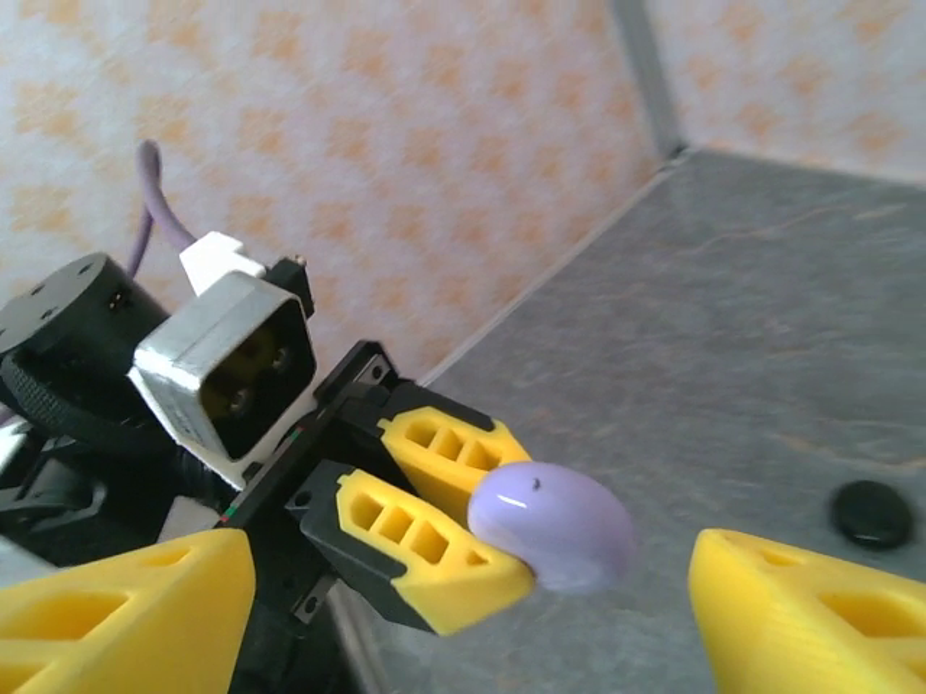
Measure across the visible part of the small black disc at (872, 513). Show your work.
Physical span ~ 4.7 cm
Edges: (872, 480), (872, 550)
Span in the image = 550 - 480 = 70 px
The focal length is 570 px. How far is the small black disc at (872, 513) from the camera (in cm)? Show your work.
Depth = focal length * physical span / span in the image = 570 * 4.7 / 70 = 38.3 cm
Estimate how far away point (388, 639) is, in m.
0.52
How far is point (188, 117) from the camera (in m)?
0.57
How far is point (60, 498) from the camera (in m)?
0.24
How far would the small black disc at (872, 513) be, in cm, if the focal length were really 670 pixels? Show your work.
Depth = focal length * physical span / span in the image = 670 * 4.7 / 70 = 45.0 cm
